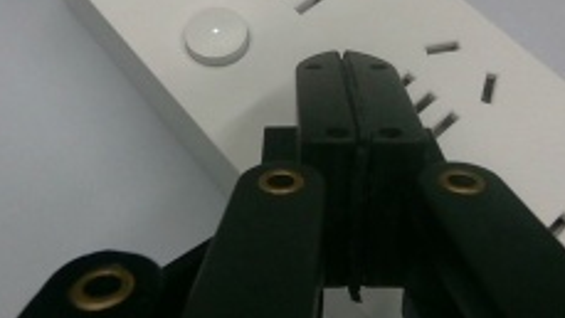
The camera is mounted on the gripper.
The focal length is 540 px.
Estimate the distance between the camera and the spot at x=336, y=40. In millimetres, please. Roughly is fine.
Answer: 121
Find the distance between the spot at x=509, y=247 and the camera. In millimetres, please. Roughly is fine.
Answer: 63
Of the two, the spot at x=11, y=99 and the spot at x=206, y=146, which is closest to the camera?
Answer: spot at x=206, y=146
How far does the spot at x=405, y=284 lie from the point of view of this shot? In millimetres, please. Roughly is fine.
Answer: 84
